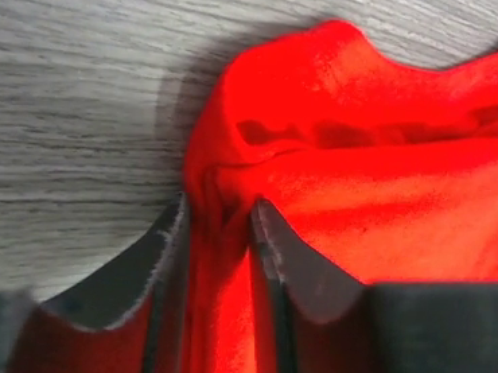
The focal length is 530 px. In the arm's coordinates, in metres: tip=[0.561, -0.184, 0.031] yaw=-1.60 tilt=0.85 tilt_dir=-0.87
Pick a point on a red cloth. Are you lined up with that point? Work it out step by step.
Red cloth: at (408, 171)
Where the gripper would land if it went straight down: (222, 206)
Error right in the picture: about 0.084 m
Error up in the picture: about -0.011 m (measured in the arm's xy plane; from this camera angle, the point appears above the landing spot)
Picture right, in the arm's axes = (cos(yaw), sin(yaw)) = (cos(-1.60), sin(-1.60)) = (-0.029, -1.000)
Picture up, in the arm's axes = (-sin(yaw), cos(yaw)) = (1.000, -0.029)
Move = error right * picture right + error up * picture up = 0.084 * (-0.029, -1.000) + (-0.011) * (1.000, -0.029) = (-0.013, -0.084) m
New position = tip + move = (0.561, -0.184) + (-0.013, -0.084) = (0.548, -0.268) m
Length of the move = sqrt((-0.013)^2 + (-0.084)^2) = 0.085 m
Lined up (within 0.02 m)? 0.085 >= 0.02, so no
